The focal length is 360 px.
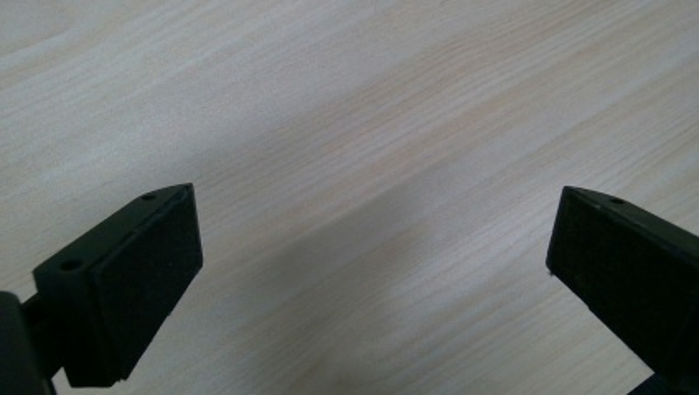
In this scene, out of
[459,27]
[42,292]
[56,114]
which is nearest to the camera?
[42,292]

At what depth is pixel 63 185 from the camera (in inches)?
4.90

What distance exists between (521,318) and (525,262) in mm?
23

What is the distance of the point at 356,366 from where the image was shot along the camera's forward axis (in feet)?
0.439

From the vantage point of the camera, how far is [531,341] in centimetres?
14.4

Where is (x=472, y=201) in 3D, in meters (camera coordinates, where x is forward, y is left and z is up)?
(0.145, -0.050, -0.002)

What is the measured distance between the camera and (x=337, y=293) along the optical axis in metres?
0.135

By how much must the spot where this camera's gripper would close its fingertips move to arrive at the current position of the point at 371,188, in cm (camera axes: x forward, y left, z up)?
(2.8, 0.1, 0.6)

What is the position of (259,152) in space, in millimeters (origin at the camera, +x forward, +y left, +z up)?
(135, 34, 17)

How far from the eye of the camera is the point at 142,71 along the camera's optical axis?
130mm

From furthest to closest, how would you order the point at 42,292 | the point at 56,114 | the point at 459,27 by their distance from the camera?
the point at 459,27
the point at 56,114
the point at 42,292

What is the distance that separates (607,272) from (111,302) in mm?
95

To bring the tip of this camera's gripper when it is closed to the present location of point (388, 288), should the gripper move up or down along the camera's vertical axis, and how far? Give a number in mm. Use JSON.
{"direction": "down", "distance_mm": 33}

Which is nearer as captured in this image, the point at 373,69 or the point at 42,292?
the point at 42,292

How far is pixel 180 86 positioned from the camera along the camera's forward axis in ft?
0.433

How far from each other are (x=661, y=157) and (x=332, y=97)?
0.149 m

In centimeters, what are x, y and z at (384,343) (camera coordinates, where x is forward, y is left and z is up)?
(13.6, -1.3, -5.5)

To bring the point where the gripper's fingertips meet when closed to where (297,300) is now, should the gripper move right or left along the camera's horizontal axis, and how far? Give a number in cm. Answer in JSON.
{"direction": "left", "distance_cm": 2.9}

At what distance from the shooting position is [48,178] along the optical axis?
0.124 meters

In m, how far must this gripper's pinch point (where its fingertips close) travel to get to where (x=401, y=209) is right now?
0.031

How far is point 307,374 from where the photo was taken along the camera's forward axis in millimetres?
131

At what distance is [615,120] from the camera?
6.15 inches

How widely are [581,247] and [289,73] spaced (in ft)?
0.368

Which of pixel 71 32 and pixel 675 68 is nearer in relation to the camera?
pixel 71 32

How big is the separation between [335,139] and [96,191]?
88 millimetres

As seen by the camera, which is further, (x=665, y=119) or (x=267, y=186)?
(x=665, y=119)

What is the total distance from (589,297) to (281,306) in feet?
0.316
